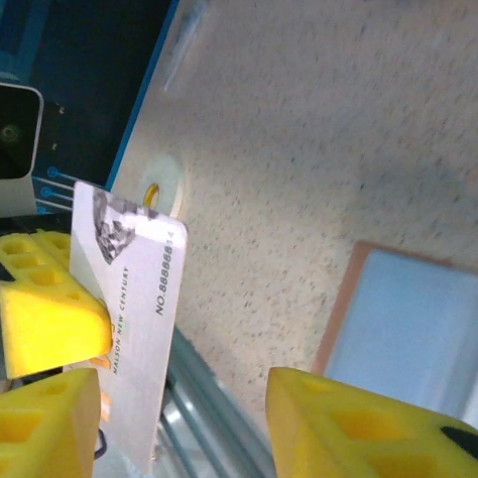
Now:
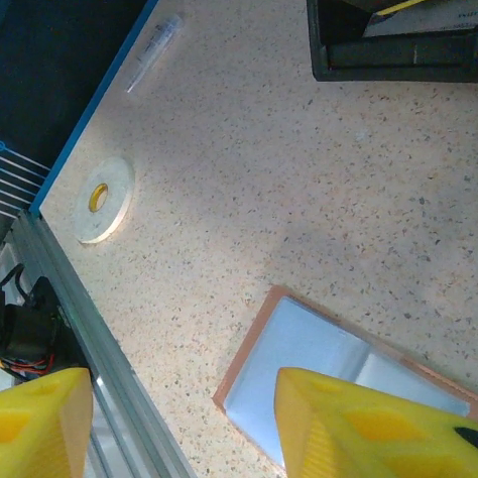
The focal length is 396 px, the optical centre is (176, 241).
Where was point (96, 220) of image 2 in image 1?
hidden
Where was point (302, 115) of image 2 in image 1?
[355, 47]
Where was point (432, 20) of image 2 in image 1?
out of view
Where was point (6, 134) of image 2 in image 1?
[57, 159]
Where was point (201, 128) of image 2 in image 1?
[244, 99]
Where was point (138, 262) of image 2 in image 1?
[200, 254]
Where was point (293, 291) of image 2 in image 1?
[384, 243]
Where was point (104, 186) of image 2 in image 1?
[155, 186]
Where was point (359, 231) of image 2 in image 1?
[457, 151]
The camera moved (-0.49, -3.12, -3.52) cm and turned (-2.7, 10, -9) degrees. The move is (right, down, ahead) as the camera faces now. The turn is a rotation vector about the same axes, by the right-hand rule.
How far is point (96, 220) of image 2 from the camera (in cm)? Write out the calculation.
In image 1: hidden, so can't triangulate
Depth by eye ≈ 50.9 cm
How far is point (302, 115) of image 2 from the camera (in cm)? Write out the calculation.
In image 1: (355, 47)
Lens distortion: small
Corrected for the turn = (355, 47) rotated by (2.7, -10, 9) degrees = (308, 61)
Disparity in y = 61 - 115 = -54 px
Pixels from centre = 61 - 241 = -180 px
Depth = (focal length * move down - pixels from centre * move ahead) / disparity = (396 * (-3.12) - (-180) * (-3.52)) / (-54) = (-1235.52 - 633.6) / (-54) = -1869.12 / (-54) = 34.6 cm
